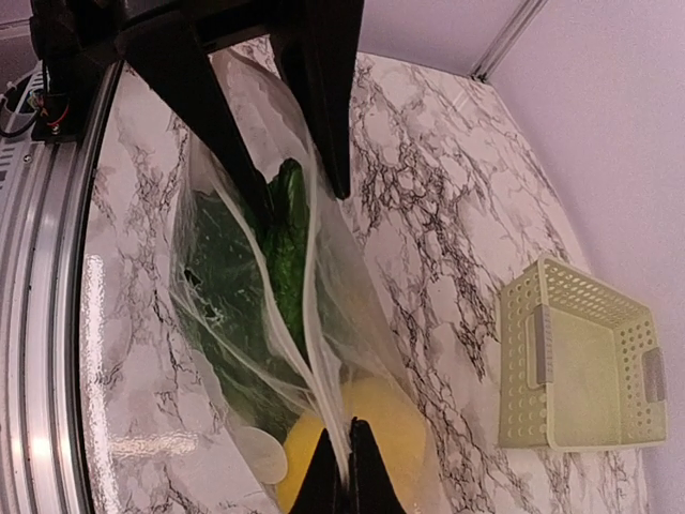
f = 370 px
The scene depth at the surface at (574, 217) is 22.4 inches.
The distance from the camera to the surface at (171, 494) is 8.9 inches.
The estimated depth of the surface at (180, 469) from the camera is 9.3 inches.
The camera's distance to the surface at (340, 178) comes out to 4.9 inches.
Measured from the camera, the surface at (634, 333) is 16.9 inches away.
A string stretched from the surface at (180, 469) to the surface at (574, 217) would measure 27.1 inches.
The camera sees the surface at (593, 29) at a depth of 18.6 inches.
The z-distance from the camera to the surface at (514, 307) is 15.1 inches.
